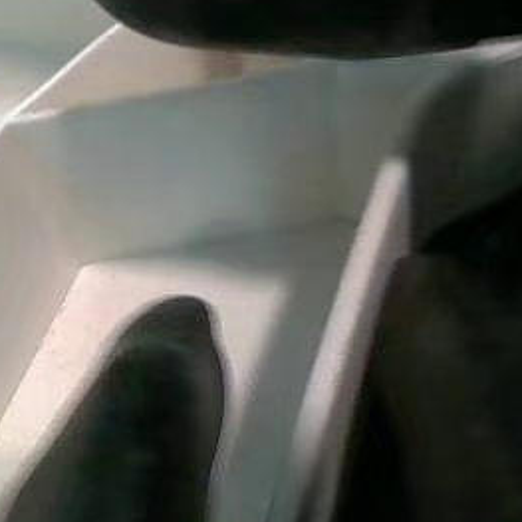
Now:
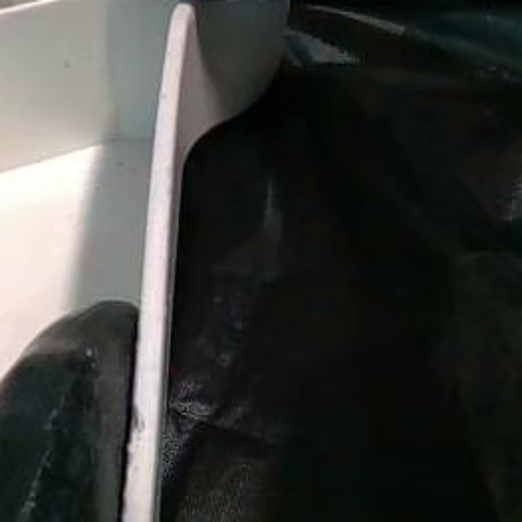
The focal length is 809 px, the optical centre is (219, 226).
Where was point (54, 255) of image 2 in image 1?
[249, 350]
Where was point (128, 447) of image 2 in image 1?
on the gripper
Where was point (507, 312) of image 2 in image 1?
on the gripper
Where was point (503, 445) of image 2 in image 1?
on the gripper
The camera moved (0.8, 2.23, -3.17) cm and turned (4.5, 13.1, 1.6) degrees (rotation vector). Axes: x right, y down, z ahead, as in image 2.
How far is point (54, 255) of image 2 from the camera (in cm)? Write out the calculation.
Same point in image 1: (249, 350)
Lens distortion: small
Without the rotation = (249, 350) rotated by (-4.5, -13.1, -1.6) degrees = (66, 421)
Disparity in y = 421 - 255 = 166 px
Pixels from centre = 421 - 226 = 195 px
Depth = (focal length * move down - pixels from centre * move ahead) / disparity = (809 * 2.23 - 195 * (-3.17)) / 166 = (1804.07 - (-618.15)) / 166 = 2422.22 / 166 = 14.6 cm
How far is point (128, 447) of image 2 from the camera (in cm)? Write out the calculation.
Same point in image 1: it moves with the camera, so can't triangulate
Estimated depth ≈ 7.8 cm
